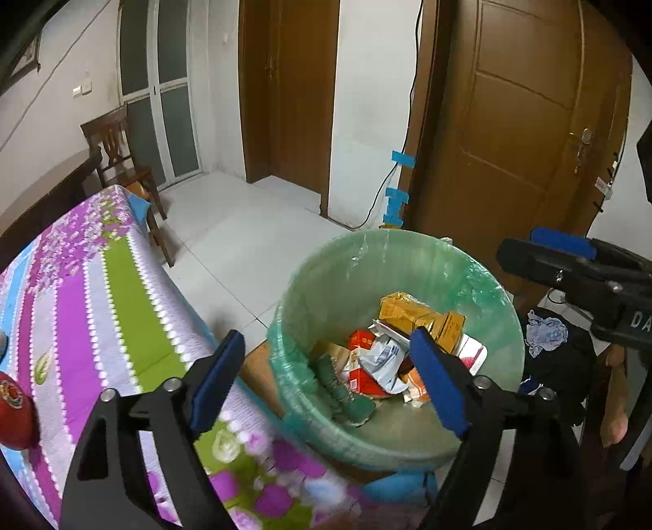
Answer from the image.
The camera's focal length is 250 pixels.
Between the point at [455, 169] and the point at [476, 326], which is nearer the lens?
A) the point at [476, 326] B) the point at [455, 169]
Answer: A
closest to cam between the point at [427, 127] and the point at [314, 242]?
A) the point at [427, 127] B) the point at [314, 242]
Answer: A
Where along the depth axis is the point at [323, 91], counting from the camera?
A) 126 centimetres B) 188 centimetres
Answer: A
